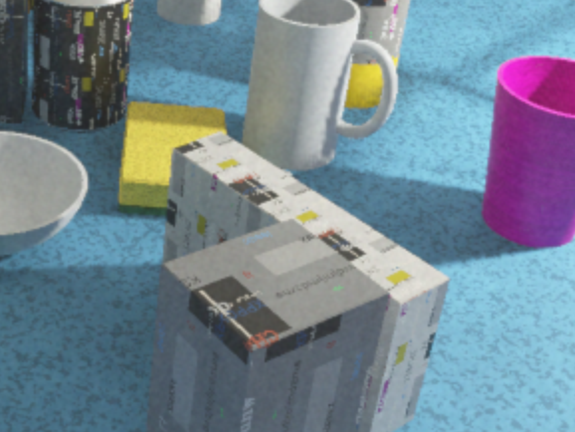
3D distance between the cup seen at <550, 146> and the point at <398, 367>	22 cm.
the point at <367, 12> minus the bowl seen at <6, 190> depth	13 cm.
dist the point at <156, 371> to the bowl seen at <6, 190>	27 cm.
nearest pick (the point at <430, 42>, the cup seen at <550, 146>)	The cup seen at <550, 146>.
